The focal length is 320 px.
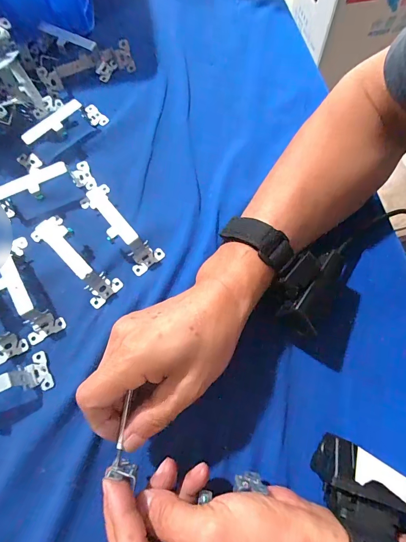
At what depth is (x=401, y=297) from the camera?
290mm

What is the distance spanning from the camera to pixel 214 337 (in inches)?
8.61

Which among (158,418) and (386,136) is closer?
(158,418)

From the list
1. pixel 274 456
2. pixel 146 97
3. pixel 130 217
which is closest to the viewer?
pixel 274 456

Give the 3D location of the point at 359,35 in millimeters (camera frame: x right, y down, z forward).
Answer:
(446, -671, 907)

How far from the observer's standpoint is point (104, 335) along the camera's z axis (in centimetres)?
28.7

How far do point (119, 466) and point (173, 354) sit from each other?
3.64 inches

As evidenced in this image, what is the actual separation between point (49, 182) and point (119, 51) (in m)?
0.184

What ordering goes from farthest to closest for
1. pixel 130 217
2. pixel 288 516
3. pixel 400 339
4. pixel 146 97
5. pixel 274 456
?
pixel 146 97
pixel 130 217
pixel 400 339
pixel 274 456
pixel 288 516

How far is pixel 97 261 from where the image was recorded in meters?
0.307

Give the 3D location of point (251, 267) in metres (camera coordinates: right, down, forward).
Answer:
(0.036, -0.003, 0.239)

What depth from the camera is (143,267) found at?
0.305 metres

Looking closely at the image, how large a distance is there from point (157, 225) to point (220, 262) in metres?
0.097

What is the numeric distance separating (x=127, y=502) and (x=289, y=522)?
0.317 feet

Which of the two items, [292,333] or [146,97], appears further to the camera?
[146,97]

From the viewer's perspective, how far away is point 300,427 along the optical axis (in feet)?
0.858

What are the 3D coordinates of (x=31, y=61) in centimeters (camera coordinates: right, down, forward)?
(-20.4, -24.8, 37.8)

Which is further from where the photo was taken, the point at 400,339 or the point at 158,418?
the point at 400,339

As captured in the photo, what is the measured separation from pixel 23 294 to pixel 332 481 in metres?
0.273

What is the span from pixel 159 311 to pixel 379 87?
0.241 metres

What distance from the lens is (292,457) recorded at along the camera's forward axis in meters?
0.251

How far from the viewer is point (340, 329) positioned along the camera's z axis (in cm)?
28.1

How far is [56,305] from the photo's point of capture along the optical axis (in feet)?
0.973
